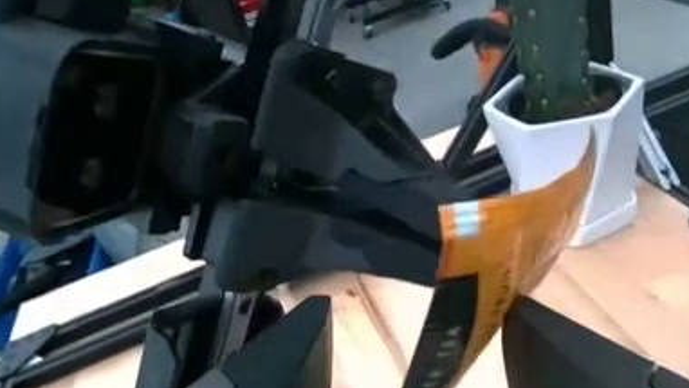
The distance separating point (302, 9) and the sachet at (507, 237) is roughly four inches.
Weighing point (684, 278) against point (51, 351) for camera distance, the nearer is point (684, 278).
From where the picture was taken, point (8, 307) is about eighty-three inches away.
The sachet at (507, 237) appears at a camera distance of four inches.
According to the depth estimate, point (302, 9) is seven inches from the camera.
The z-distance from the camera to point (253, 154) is seven inches.
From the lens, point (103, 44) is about five inches away.
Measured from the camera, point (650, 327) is nineteen inches away.
